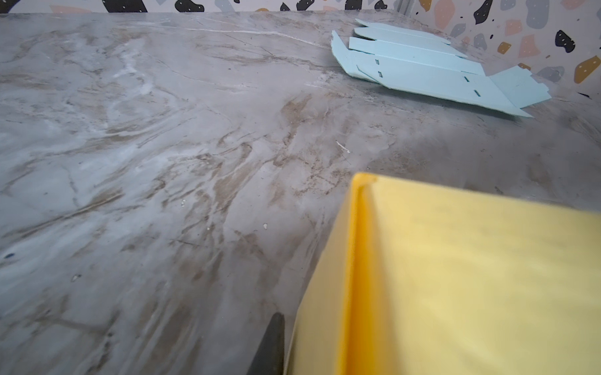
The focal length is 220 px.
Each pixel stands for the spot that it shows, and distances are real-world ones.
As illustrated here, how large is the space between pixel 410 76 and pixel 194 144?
1.056 ft

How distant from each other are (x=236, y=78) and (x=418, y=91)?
23.6 cm

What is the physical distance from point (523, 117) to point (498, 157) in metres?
0.129

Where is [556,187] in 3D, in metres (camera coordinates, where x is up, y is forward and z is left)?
(0.000, 0.220, -0.250)

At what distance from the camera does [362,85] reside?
0.308 m

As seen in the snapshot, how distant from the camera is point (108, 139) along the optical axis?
0.185 m

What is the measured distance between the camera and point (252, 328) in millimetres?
110

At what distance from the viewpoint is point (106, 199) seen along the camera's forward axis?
14.8 cm

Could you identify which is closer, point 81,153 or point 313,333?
point 313,333

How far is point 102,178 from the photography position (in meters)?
0.159

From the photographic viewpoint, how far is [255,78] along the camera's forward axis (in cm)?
28.3

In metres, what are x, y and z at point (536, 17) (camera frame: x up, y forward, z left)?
(0.318, 0.473, -0.474)

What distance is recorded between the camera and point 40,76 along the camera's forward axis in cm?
22.9

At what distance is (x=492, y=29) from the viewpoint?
530 millimetres

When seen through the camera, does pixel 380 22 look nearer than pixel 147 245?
No

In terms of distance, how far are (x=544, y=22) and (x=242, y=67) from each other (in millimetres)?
604

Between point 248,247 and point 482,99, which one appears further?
point 482,99
